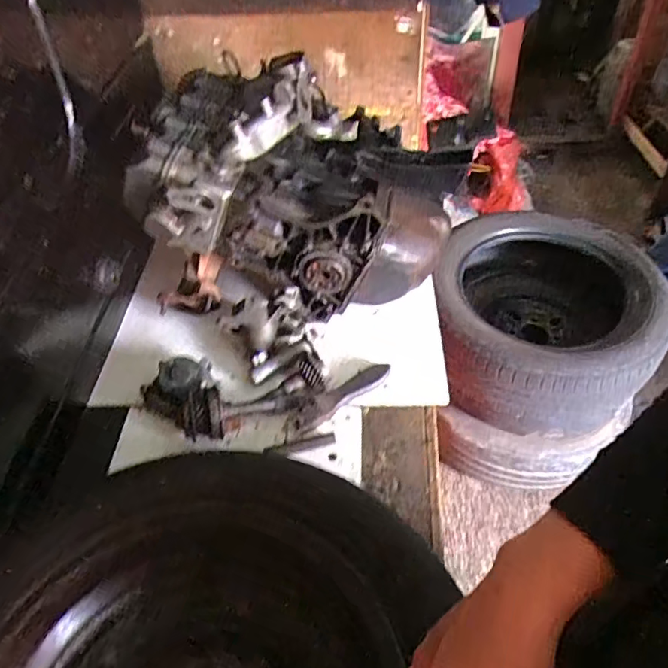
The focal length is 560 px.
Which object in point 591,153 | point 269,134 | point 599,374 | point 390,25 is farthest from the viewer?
point 591,153

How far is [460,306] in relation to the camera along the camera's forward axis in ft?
4.034

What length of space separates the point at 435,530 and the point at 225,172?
0.578 m

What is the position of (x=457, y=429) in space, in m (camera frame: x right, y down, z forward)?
(0.305, 0.237, 1.379)

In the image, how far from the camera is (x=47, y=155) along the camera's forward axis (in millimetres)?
795

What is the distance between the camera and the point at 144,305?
3.144 feet

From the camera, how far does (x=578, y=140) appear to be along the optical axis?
236.0 centimetres

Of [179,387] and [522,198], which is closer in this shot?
[179,387]

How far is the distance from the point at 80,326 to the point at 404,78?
2.535 ft

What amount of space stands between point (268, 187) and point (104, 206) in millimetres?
263

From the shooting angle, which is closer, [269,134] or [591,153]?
[269,134]

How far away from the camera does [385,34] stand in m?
1.055

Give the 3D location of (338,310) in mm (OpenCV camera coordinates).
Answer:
(7, -39, 925)

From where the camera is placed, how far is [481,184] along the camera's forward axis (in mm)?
2029

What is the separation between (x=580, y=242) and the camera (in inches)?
54.72

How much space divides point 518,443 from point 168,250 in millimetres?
917

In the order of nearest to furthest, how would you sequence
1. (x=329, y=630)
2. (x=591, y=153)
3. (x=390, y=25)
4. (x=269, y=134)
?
(x=329, y=630) < (x=269, y=134) < (x=390, y=25) < (x=591, y=153)

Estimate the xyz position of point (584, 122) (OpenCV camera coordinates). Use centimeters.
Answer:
(106.7, -90.4, 238.5)

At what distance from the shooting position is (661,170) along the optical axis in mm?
2251

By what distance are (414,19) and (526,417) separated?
84.6 centimetres

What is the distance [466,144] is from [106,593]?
77.7 centimetres

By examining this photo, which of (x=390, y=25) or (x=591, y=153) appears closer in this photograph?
(x=390, y=25)

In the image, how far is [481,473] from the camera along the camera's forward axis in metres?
1.412
